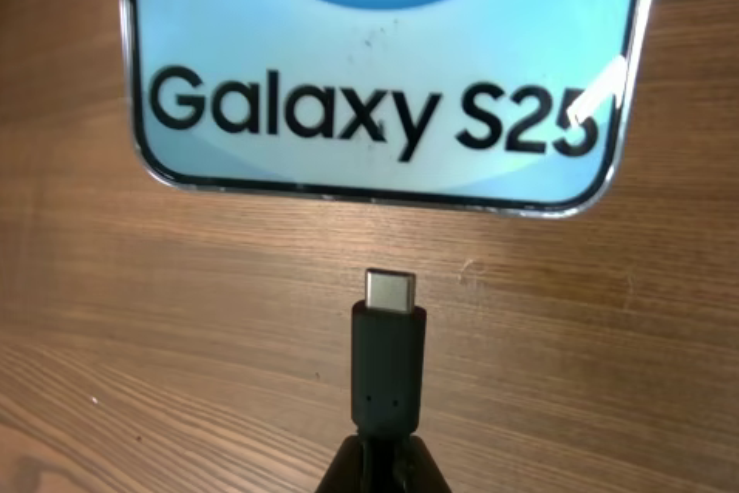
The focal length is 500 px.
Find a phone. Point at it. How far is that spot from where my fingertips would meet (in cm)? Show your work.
Where the fingertips would meet: at (383, 459), depth ≈ 9.5 cm
Phone: at (408, 101), depth ≈ 6.6 cm
Ahead = object depth − fingertip depth = 6.6 − 9.5 = -2.9 cm
Right of the fingertips ≈ 0.3 cm
Down from the fingertips ≈ -5.8 cm
Distance = √(ahead² + right² + down²) = √((-2.9)² + 0.3² + (-5.8)²) = 6.5 cm
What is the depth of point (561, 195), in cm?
6.3
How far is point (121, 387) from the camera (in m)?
0.428
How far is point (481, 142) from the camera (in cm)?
6.4
